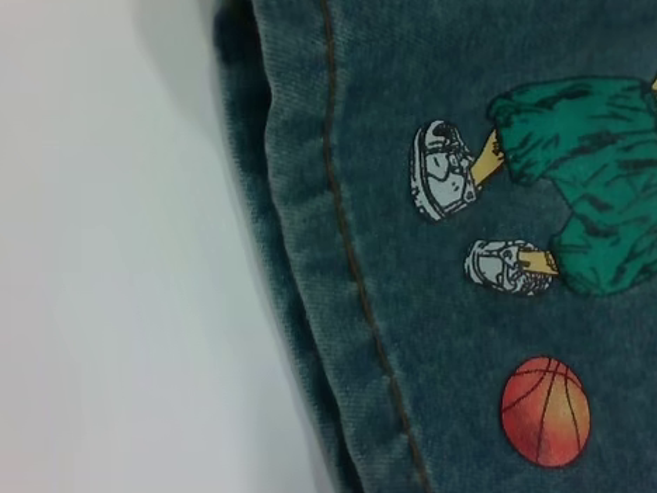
### What's the depth of pixel (49,356) in this frame? Tell me briefly.
The camera is 17.8 cm from pixel (49,356).

### What's the 3D distance pixel (419,384) to pixel (49,356)? Tell me briefly.
Straight line: 8.7 cm.

### So which is further, pixel (31,375) or pixel (558,452)? Tell me briefly.
The more distant is pixel (558,452).

### Kindly provide the distance between pixel (239,367) and pixel (90,342). Tell me briefly.
About 3.4 cm apart.

### What distance is pixel (577,232) from the camera at? Tell me briefly.
Roughly 23.6 cm from the viewpoint.

